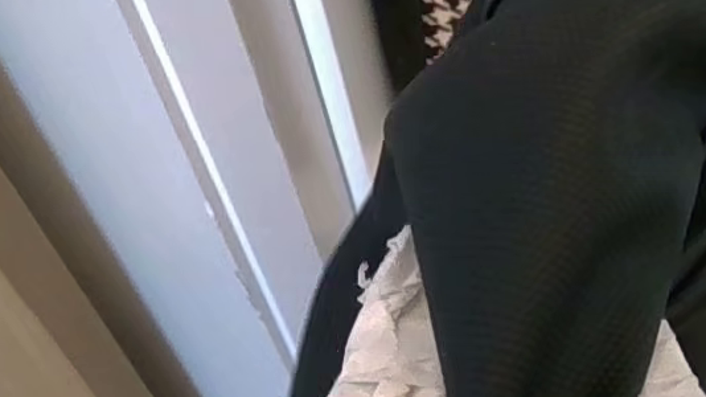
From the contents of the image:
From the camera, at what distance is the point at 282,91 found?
557 mm

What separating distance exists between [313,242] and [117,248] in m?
0.14

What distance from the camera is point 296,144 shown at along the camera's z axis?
57.1 centimetres

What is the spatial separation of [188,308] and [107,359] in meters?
0.09

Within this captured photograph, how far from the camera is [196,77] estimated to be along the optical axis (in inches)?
20.13

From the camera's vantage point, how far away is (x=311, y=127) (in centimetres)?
60.3

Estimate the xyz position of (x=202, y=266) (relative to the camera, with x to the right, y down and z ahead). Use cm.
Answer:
(-10.0, 4.7, 59.1)

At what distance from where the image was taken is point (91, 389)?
0.52 meters

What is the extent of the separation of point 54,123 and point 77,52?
58 mm

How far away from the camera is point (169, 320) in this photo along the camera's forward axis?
637mm

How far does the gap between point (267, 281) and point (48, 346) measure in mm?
168

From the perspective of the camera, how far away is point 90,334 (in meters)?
0.52

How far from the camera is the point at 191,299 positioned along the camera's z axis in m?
0.62

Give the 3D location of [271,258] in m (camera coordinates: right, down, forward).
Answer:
(-0.054, 0.042, 0.597)

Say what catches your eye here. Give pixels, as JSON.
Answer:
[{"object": "bag", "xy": [595, 131]}]
